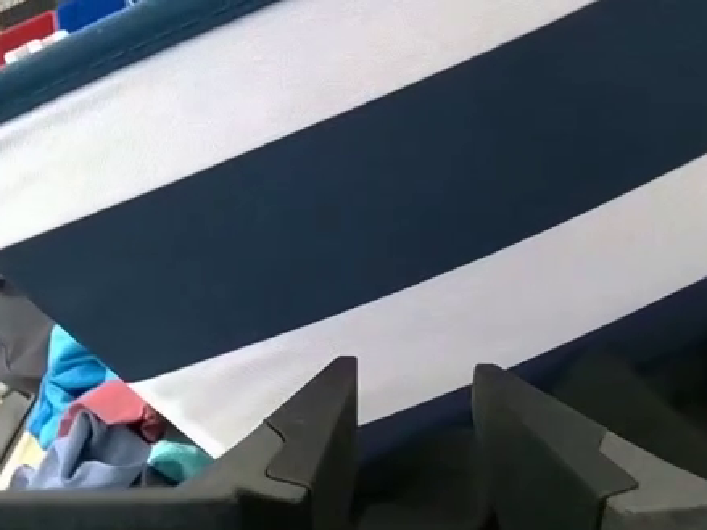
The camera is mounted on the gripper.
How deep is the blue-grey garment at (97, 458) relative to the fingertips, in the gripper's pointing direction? Around 179 millimeters forward.
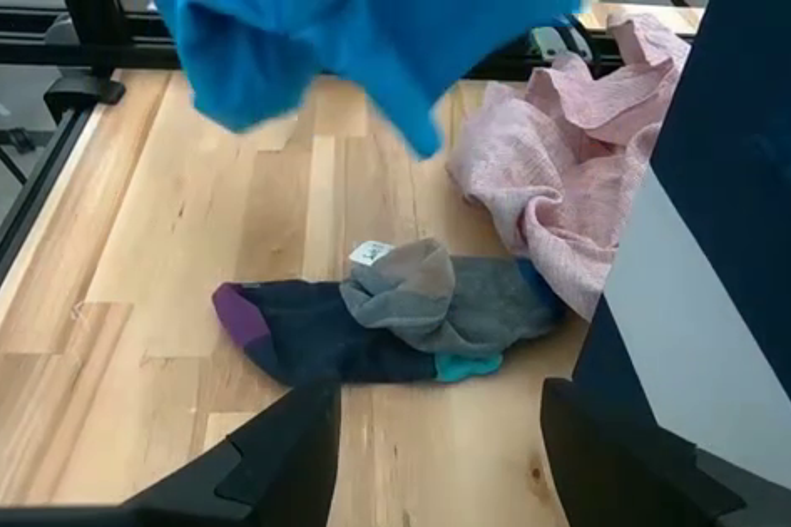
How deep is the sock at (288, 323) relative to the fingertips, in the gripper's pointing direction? Around 196 millimeters forward.
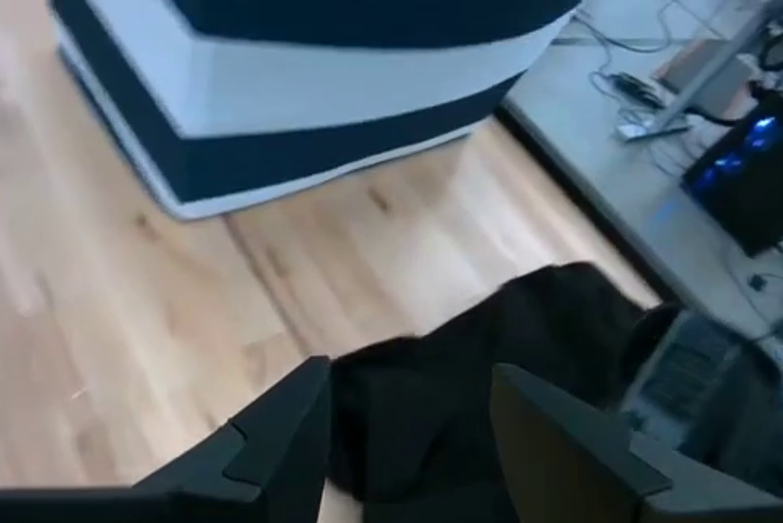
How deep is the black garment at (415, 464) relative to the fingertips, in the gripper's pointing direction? Around 108 millimeters forward.
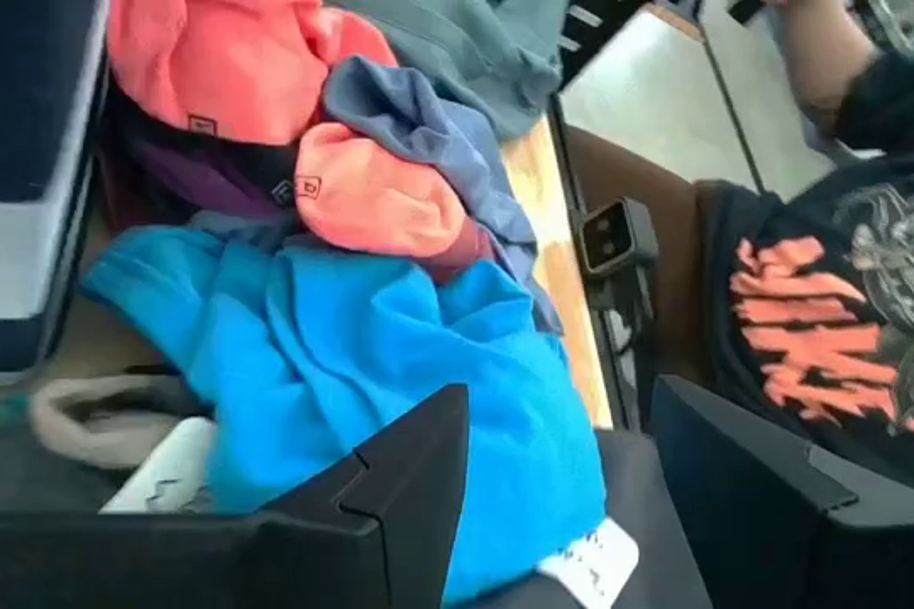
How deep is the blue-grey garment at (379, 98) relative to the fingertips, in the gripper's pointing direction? Around 176 millimeters forward.
